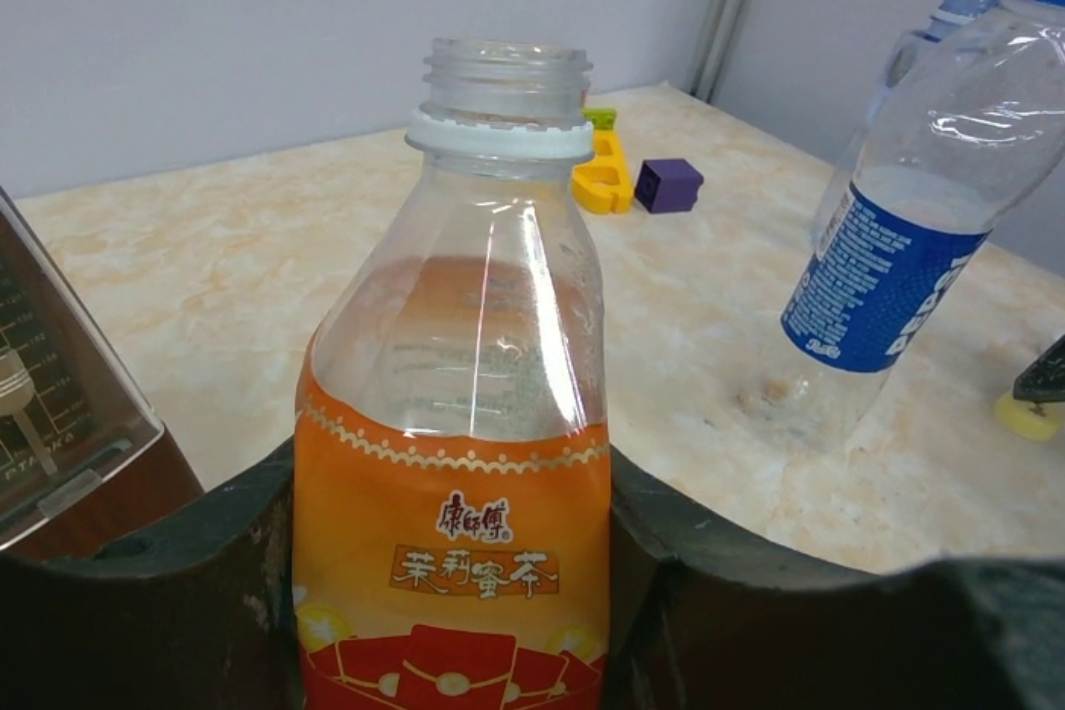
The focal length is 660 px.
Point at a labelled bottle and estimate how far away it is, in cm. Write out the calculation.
Position in the image: (974, 123)
Edges: (859, 156), (977, 247)
Apparent span = sqrt((977 - 859)^2 + (247 - 156)^2) = 149 px
True span ≈ 5.7 cm
Depth = focal length * true span / apparent span = 660 * 5.7 / 149 = 25.2 cm
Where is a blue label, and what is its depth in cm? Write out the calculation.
Position in the image: (884, 268)
Edges: (835, 367), (911, 223)
Apparent span = sqrt((911 - 835)^2 + (367 - 223)^2) = 163 px
True span ≈ 7.3 cm
Depth = focal length * true span / apparent span = 660 * 7.3 / 163 = 29.6 cm
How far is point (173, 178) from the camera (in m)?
0.514
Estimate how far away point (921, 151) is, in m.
0.248
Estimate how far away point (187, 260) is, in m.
0.434
